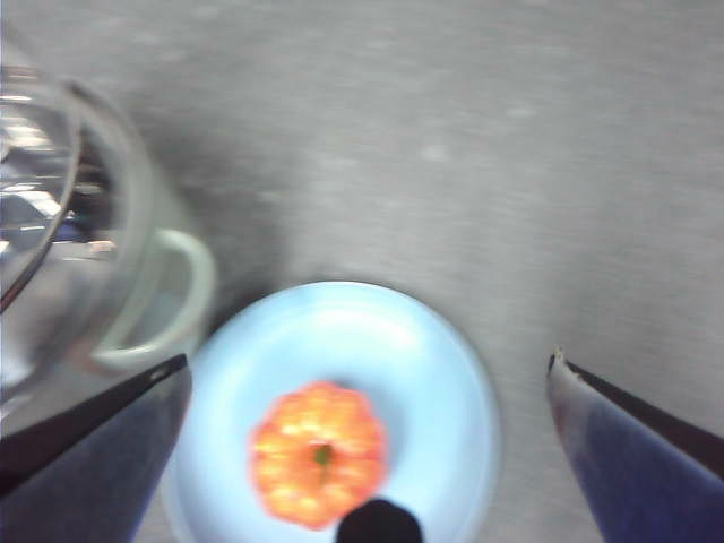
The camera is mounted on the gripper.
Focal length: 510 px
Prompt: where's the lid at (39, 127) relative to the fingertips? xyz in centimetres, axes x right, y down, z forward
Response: (-20.5, -11.4, 18.2)

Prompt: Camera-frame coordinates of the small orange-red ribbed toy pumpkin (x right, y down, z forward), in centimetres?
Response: (-2.9, 9.6, 27.9)

